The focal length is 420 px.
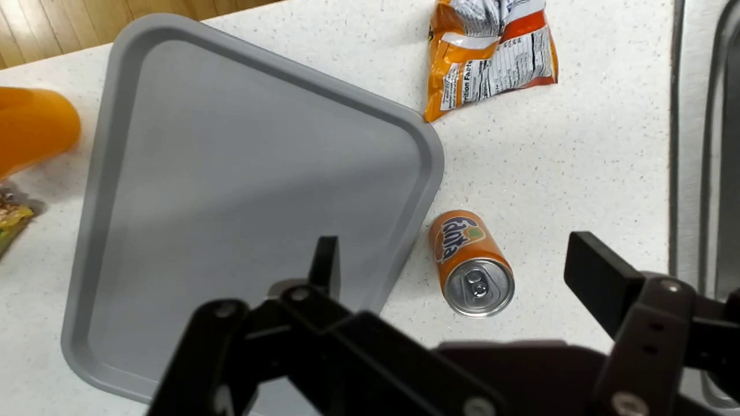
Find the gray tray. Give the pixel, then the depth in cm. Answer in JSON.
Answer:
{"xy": [260, 144], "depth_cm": 39.3}

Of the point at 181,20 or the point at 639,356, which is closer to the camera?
the point at 639,356

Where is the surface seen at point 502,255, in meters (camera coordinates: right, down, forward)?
(0.099, 0.041, 0.327)

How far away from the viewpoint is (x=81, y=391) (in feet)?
1.635

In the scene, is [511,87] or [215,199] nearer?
[511,87]

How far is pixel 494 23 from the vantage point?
0.312 meters

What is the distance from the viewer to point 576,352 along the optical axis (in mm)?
90

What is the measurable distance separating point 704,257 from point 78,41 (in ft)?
2.069

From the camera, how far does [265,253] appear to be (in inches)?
16.91

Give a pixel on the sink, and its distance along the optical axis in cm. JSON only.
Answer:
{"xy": [694, 115], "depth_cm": 37.6}

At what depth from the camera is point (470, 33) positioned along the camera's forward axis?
13.15 inches

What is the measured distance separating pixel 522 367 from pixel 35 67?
468 mm

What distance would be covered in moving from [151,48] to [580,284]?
0.380m

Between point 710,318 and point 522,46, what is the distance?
270 millimetres

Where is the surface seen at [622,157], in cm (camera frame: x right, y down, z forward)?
(23.1, -4.2, 39.2)

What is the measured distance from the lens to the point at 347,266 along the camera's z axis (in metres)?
0.432

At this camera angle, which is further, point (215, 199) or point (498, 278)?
point (215, 199)

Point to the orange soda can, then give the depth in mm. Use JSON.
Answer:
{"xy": [471, 262], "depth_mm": 318}

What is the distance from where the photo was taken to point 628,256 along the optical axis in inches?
16.72

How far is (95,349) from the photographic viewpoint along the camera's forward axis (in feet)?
1.555
